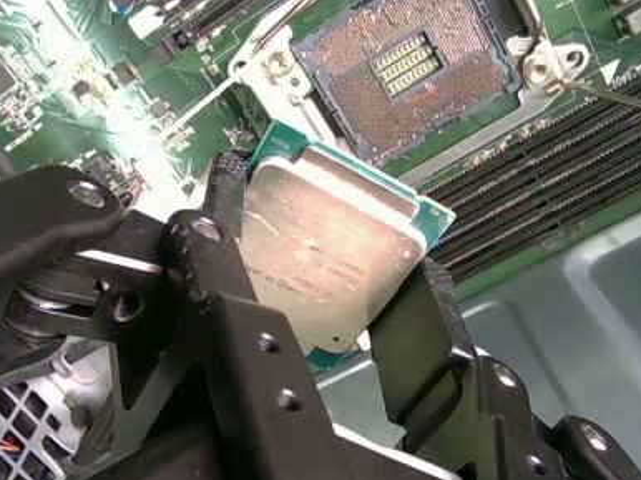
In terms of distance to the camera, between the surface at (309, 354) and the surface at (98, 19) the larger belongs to the surface at (98, 19).
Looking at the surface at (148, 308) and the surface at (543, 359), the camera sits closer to the surface at (148, 308).
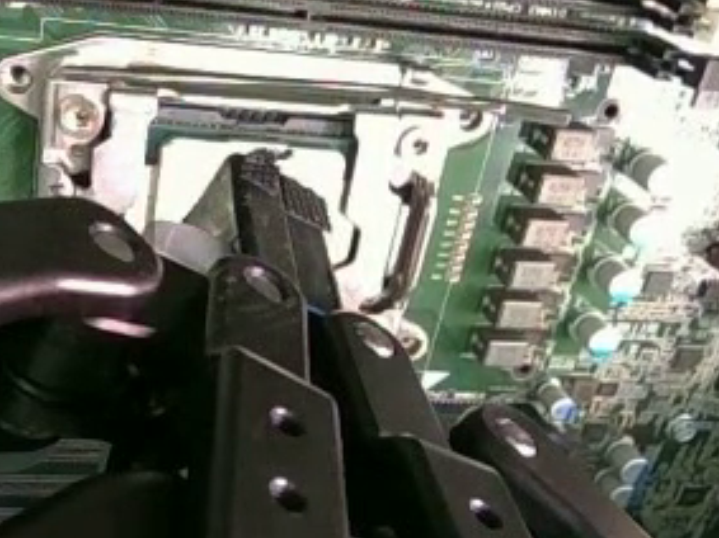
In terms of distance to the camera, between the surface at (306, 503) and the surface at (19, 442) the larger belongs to the surface at (19, 442).
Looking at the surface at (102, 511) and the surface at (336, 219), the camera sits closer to the surface at (102, 511).
